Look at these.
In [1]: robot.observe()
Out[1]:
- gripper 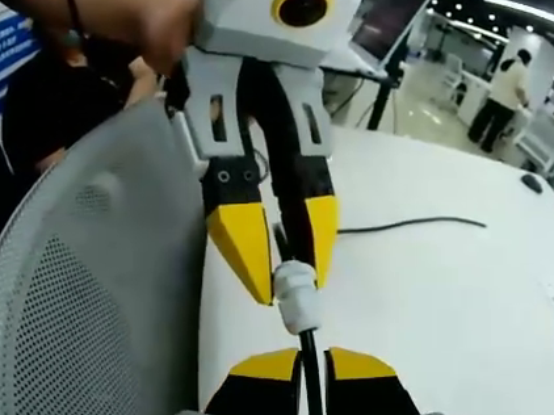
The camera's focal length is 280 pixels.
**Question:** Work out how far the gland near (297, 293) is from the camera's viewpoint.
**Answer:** The photo places the gland near (297, 293) at a depth of 0.117 metres.

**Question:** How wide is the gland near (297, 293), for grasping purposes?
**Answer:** The width of the gland near (297, 293) is 0.020 metres.

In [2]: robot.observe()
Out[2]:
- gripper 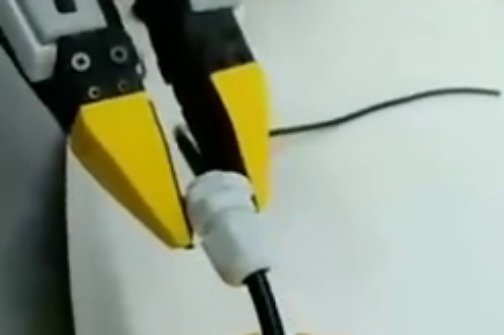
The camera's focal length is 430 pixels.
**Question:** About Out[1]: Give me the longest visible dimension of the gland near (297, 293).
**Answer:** The actual length of the gland near (297, 293) is close to 0.032 metres.

